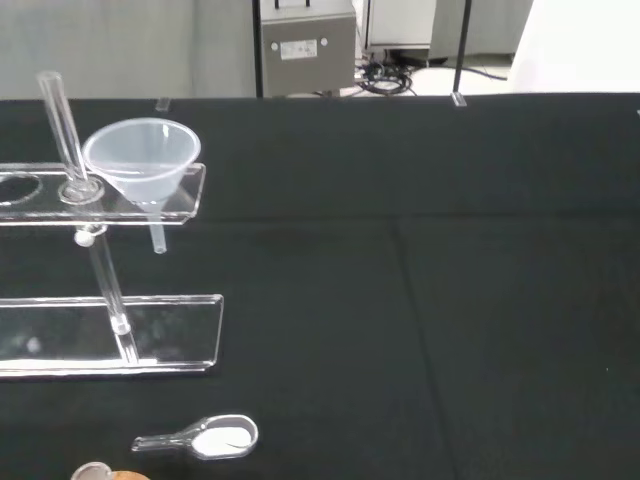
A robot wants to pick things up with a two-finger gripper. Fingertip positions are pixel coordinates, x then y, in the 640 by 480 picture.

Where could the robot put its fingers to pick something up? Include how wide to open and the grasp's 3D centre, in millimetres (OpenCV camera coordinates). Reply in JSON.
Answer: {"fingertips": [[202, 417], [214, 465]], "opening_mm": 49, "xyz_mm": [-100, 174, 533]}

